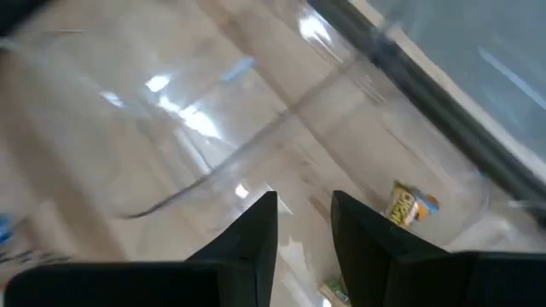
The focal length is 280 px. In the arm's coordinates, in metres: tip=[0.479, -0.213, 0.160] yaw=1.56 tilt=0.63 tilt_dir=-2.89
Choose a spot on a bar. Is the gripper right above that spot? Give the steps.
Bar: at (409, 205)
Where the gripper would land: (317, 214)
Error right in the picture ≈ 0.080 m
Error up in the picture ≈ 0.008 m
Picture right, in the arm's axes = (cos(yaw), sin(yaw)) = (cos(1.56), sin(1.56)) = (0.011, 1.000)
Picture up, in the arm's axes = (-sin(yaw), cos(yaw)) = (-1.000, 0.011)
Move = error right × picture right + error up × picture up = 0.080 × (0.011, 1.000) + 0.008 × (-1.000, 0.011) = (-0.007, 0.080) m
New position = tip + move = (0.479, -0.213) + (-0.007, 0.080) = (0.472, -0.133) m
Distance to move = √((-0.007)² + 0.080²) = 0.080 m
Lined up (within 0.02 m)? 0.080 ≥ 0.02, so no
